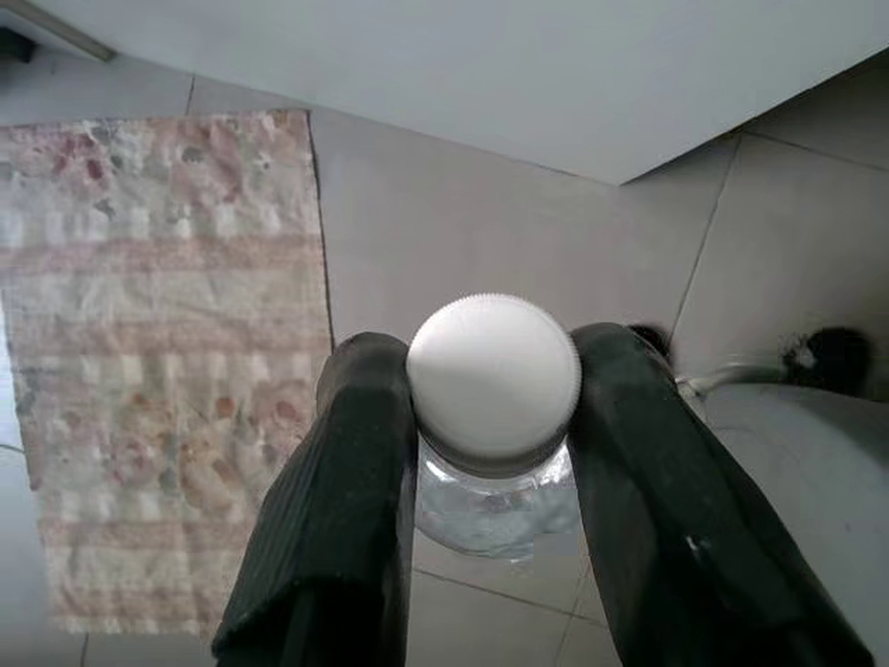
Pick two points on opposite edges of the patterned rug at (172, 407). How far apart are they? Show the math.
Actual span ~ 64.6 cm
Endpoints: (148, 120), (192, 631)
Apparent span = sqrt((192 - 148)**2 + (631 - 120)**2) = 513 px
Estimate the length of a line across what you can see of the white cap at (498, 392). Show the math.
Actual span ~ 2.7 cm
Endpoints: (478, 294), (515, 473)
Apparent span = sqrt((515 - 478)**2 + (473 - 294)**2) = 183 px
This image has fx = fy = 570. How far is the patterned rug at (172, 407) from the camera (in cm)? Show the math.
Distance from the camera = focal length * actual span / apparent span = 570 * 64.6 / 513 = 71.8 cm
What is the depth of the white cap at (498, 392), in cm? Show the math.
Distance from the camera = focal length * actual span / apparent span = 570 * 2.7 / 183 = 8.4 cm
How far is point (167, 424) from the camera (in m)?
0.699
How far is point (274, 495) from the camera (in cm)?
6.3
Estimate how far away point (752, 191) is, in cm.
60.8
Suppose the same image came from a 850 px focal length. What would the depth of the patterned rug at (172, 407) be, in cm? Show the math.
Distance from the camera = focal length * actual span / apparent span = 850 * 64.6 / 513 = 107.0 cm
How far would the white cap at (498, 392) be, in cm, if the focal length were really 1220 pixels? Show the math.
Distance from the camera = focal length * actual span / apparent span = 1220 * 2.7 / 183 = 18.0 cm
